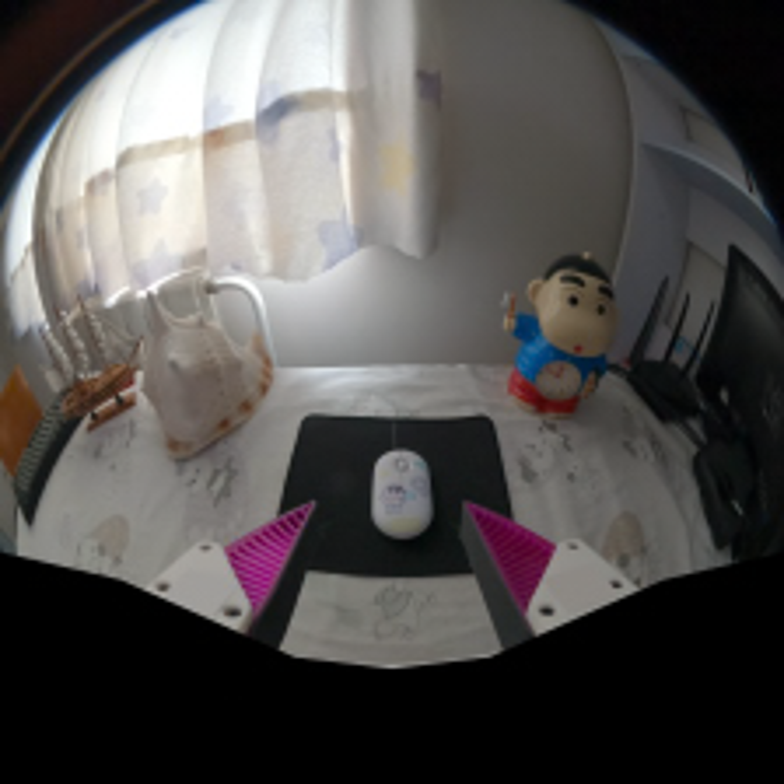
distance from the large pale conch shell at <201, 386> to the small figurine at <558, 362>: 0.440 m
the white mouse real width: 0.055 m
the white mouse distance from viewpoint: 0.300 m
